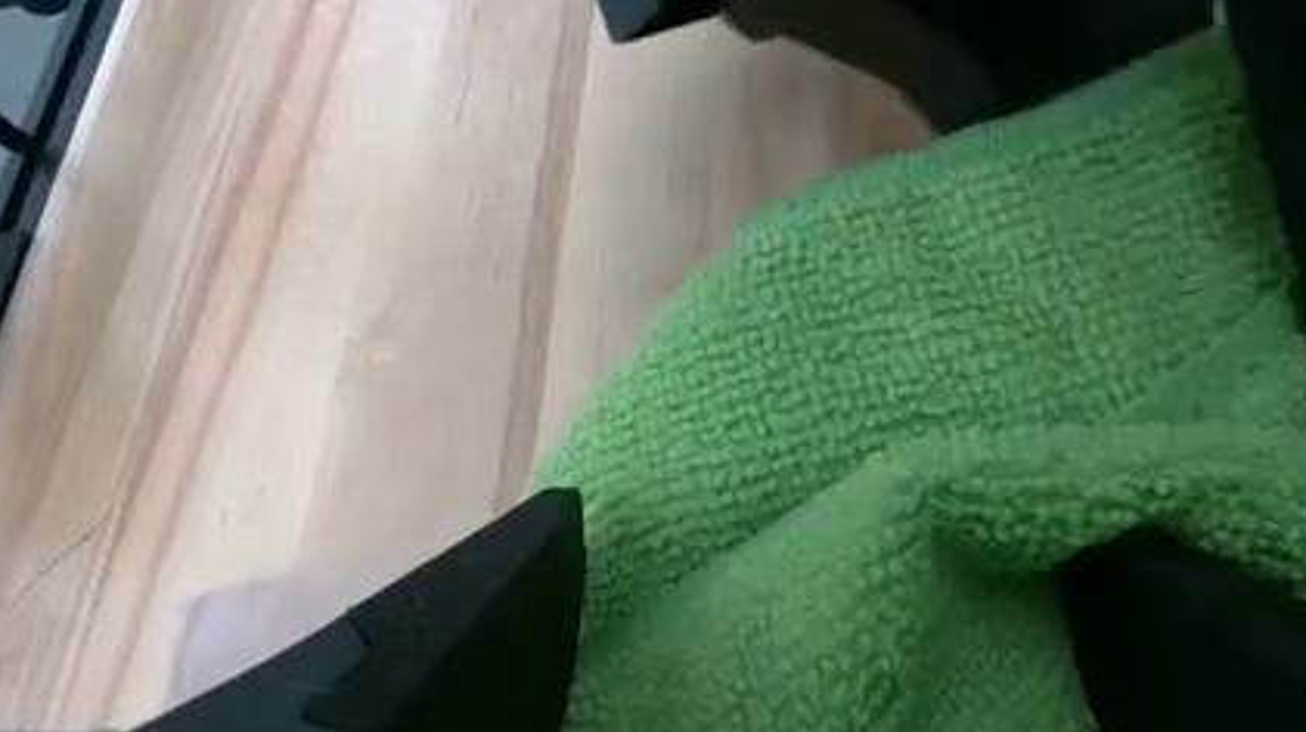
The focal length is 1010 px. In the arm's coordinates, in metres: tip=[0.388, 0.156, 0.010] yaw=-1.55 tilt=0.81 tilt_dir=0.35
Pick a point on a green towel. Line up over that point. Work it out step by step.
Green towel: pixel (888, 423)
Spot straight below the gripper: (829, 534)
Offset right in the image ≈ 0.007 m
Offset up in the image ≈ 0.012 m
Image right, in the arm's axes = (cos(yaw), sin(yaw)) = (cos(-1.55), sin(-1.55)) = (0.021, -1.000)
Image up, in the arm's axes = (-sin(yaw), cos(yaw)) = (1.000, 0.021)
Move = offset right * image right + offset up * image up = 0.007 * (0.021, -1.000) + 0.012 * (1.000, 0.021) = (0.012, -0.007) m
Goal = tip + move = (0.388, 0.156) + (0.012, -0.007) = (0.400, 0.149) m
Length of the move = sqrt(0.012^2 + (-0.007)^2) = 0.014 m
Already lined up (within 0.02 m)? 0.014 < 0.02, so yes
